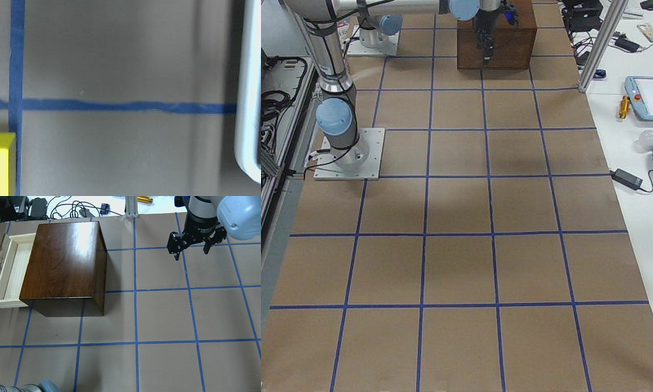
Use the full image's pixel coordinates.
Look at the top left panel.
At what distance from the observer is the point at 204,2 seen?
1.178 ft

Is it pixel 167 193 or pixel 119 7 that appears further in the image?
pixel 167 193

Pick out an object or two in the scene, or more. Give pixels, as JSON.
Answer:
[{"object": "white handle", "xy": [259, 43]}]

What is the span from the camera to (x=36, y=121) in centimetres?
35.1

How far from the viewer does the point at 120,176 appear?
37.1cm

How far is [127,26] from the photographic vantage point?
35.0 cm

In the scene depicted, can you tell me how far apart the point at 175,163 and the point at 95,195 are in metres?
0.081

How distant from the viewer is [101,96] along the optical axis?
1.167ft

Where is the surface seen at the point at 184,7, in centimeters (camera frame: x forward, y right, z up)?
(35.6, 5.1, 8.6)

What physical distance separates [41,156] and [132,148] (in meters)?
0.081

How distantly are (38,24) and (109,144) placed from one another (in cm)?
12.3

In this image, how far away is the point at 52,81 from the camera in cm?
34.7

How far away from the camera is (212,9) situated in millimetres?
361

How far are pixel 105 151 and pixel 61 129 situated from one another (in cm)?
4.5

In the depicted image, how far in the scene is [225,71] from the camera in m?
0.373

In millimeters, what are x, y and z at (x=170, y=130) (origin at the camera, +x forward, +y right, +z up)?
(372, 39, -32)
